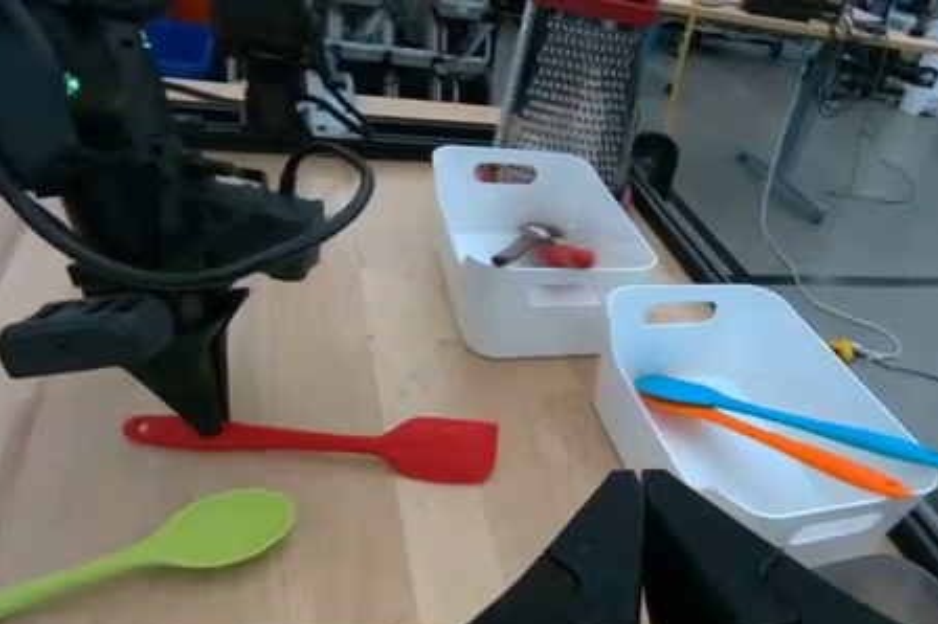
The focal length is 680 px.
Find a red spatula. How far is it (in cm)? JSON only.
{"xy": [317, 438], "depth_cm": 40.1}
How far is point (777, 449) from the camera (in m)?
0.395
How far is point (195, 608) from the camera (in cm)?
31.8
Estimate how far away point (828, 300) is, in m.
2.453
